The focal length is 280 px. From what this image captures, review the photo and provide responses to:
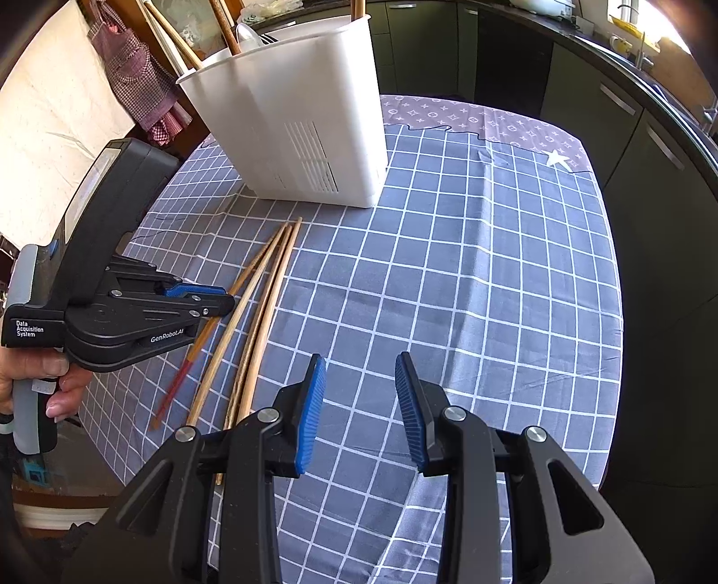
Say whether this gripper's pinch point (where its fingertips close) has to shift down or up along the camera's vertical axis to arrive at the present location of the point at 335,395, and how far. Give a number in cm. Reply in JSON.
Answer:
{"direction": "down", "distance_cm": 3.0}

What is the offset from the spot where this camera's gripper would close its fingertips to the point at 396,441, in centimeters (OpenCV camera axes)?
(2.5, 5.6, 2.9)

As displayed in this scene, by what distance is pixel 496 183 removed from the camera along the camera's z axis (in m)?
0.22

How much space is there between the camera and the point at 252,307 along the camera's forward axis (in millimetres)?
217

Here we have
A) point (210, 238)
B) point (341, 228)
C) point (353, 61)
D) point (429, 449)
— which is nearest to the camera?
point (429, 449)

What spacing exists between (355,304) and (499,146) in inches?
9.39

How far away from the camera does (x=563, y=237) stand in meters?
0.19

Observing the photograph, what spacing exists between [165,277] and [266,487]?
0.587ft

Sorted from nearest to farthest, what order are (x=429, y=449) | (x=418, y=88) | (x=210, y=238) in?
(x=429, y=449)
(x=210, y=238)
(x=418, y=88)

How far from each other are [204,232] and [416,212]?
0.23 metres

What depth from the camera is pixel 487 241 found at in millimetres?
202

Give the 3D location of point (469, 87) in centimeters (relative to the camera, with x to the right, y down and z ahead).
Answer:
(66.3, -122.6, 118.2)

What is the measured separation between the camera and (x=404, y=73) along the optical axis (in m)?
1.26

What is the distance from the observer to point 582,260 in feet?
0.59

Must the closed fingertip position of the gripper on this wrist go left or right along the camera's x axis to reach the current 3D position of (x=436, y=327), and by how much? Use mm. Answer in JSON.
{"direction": "right", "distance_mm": 54}

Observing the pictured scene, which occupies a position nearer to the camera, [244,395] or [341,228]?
[244,395]

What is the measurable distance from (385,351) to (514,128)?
31.2cm

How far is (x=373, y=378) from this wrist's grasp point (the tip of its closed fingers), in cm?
5.3

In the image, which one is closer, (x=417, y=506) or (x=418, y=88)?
(x=417, y=506)

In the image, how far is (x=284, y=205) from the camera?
0.26 metres

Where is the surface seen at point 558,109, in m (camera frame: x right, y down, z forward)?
(0.646, -0.598, 0.547)

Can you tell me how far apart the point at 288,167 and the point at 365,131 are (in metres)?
0.08

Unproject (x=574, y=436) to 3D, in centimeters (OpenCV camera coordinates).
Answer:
(15.4, 9.9, 13.1)

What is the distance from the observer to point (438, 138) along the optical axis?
262 millimetres

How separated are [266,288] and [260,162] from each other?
109 mm

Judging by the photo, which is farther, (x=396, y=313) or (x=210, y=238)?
(x=210, y=238)

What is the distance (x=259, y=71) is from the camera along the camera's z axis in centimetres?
11.8
